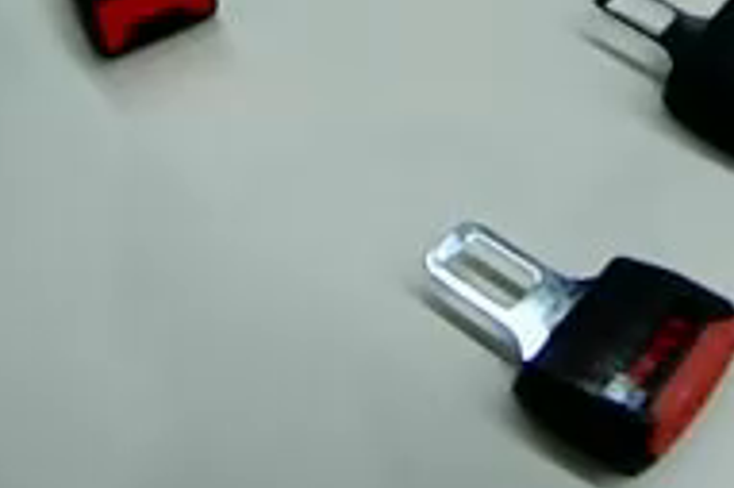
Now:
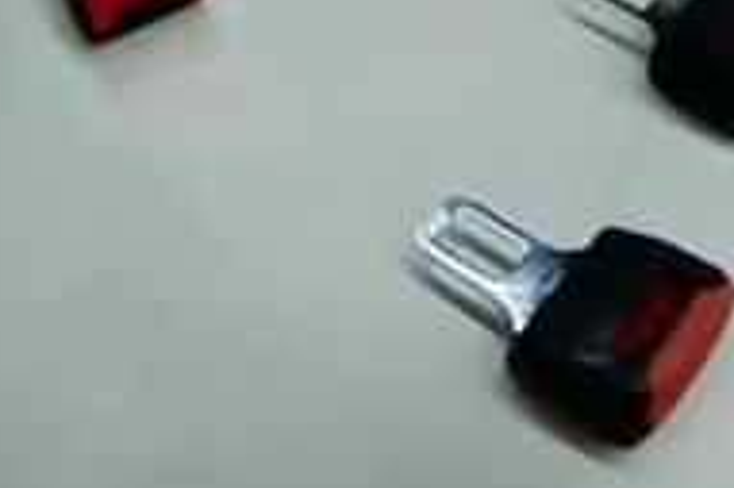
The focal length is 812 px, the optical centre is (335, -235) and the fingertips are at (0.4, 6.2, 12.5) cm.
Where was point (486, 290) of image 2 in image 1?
[494, 316]
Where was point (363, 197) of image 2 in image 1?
[373, 216]
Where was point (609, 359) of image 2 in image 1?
[615, 388]
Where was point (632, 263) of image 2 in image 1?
[642, 293]
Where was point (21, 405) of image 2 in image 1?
[25, 411]
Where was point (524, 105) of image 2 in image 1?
[536, 130]
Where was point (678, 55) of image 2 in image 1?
[693, 81]
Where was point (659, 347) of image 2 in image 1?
[666, 378]
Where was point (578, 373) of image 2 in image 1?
[584, 402]
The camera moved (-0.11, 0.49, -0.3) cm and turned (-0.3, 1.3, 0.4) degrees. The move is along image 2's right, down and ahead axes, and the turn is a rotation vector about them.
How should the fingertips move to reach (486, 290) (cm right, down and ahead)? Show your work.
Match in image 1: (494, 316)
Lens distortion: too large to triangulate
Estimated depth ≈ 18.6 cm
Right of the camera ≈ 4.1 cm
Down from the camera ≈ 14.4 cm
Offset = (right, down, depth) − fingertips = (4.1, 14.4, 18.6) − (0.4, 6.2, 12.5) = (3.7, 8.2, 6.1) cm
Would the fingertips close on that exact spot? no
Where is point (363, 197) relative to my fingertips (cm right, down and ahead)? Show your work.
Match in image 1: (373, 216)
Lens distortion: too large to triangulate
Estimated depth ≈ 22.2 cm
Right of the camera ≈ 0.8 cm
Down from the camera ≈ 13.2 cm
Offset = (right, down, depth) − fingertips = (0.8, 13.2, 22.2) − (0.4, 6.2, 12.5) = (0.4, 7.0, 9.7) cm
Would the fingertips close on that exact spot? no
